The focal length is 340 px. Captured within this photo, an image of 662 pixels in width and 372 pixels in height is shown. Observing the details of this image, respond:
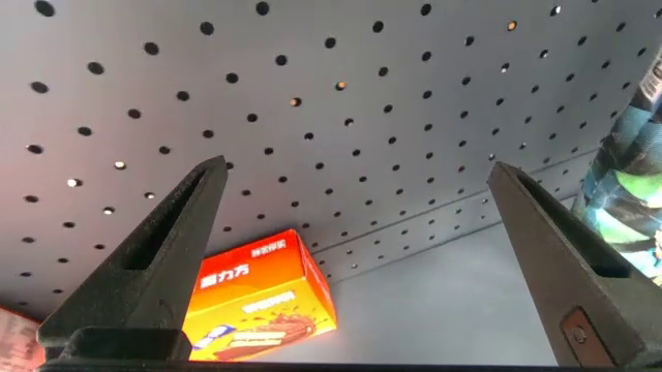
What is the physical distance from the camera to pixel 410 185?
249 mm

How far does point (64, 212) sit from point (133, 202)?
0.107 feet

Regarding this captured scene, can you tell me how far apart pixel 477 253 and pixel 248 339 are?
20.4 cm

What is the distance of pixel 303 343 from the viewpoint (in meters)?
0.27

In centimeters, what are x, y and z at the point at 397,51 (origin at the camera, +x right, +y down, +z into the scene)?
(3.3, -7.1, 17.4)

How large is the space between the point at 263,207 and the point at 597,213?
0.671 feet

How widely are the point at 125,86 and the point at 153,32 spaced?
2.7cm

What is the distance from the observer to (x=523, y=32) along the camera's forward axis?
0.621 ft

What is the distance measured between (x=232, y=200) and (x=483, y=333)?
0.21 metres

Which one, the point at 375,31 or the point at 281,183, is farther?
the point at 281,183

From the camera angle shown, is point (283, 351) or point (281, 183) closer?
point (281, 183)

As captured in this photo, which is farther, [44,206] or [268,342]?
[268,342]

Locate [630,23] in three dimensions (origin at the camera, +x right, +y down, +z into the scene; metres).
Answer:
(0.184, -0.103, 0.210)

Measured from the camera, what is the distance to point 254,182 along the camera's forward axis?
203 millimetres

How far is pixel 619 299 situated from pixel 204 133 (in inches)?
6.60

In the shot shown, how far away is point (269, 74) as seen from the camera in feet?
0.53

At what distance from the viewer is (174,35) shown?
0.447 ft

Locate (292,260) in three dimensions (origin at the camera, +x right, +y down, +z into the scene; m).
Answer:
(-0.026, 0.046, 0.218)

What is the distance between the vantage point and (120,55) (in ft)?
0.44

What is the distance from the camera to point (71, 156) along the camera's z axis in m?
0.16

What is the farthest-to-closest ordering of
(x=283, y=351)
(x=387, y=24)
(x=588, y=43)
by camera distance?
1. (x=283, y=351)
2. (x=588, y=43)
3. (x=387, y=24)

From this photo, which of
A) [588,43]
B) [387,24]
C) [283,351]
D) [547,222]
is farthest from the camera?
[283,351]

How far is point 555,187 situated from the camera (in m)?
0.31
